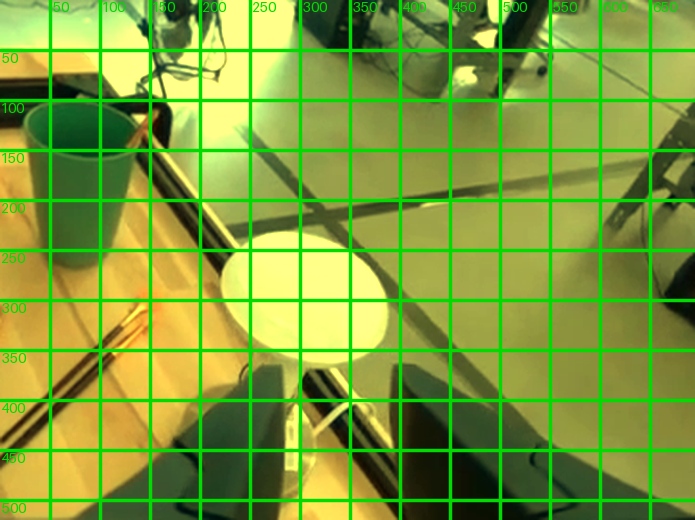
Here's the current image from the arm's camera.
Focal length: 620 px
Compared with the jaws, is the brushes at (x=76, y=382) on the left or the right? left
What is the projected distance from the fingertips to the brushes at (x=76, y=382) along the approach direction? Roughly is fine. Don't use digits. twelve inches
